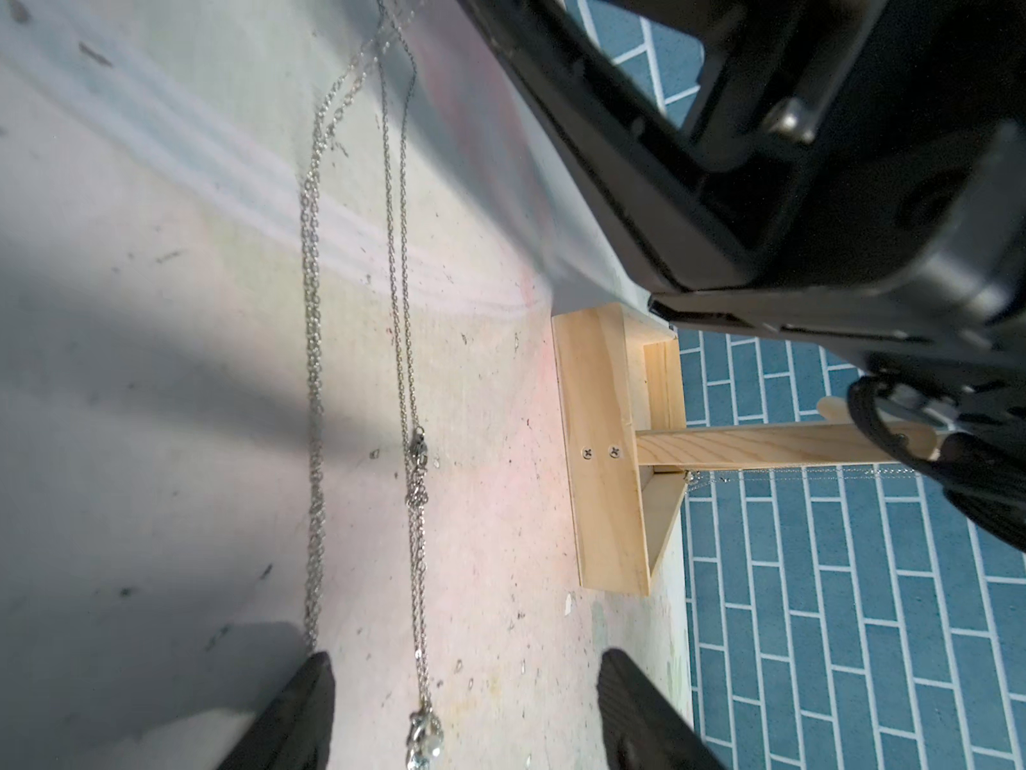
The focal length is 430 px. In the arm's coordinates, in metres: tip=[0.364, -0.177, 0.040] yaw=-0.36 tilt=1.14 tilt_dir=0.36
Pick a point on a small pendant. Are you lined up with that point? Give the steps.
Small pendant: at (426, 736)
Where the gripper would land if lowered straight down: (363, 634)
Error right in the image ≈ 0.026 m
Error up in the image ≈ -0.033 m
Image right, in the arm's axes = (cos(yaw), sin(yaw)) = (cos(-0.36), sin(-0.36)) = (0.936, -0.352)
Image up, in the arm's axes = (-sin(yaw), cos(yaw)) = (0.352, 0.936)
Move = error right × image right + error up × image up = 0.026 × (0.936, -0.352) + (-0.033) × (0.352, 0.936) = (0.013, -0.040) m
New position = tip + move = (0.364, -0.177) + (0.013, -0.040) = (0.377, -0.217) m
Length of the move = √(0.013² + (-0.040)²) = 0.042 m
Lined up (within 0.02 m)? 0.042 ≥ 0.02, so no
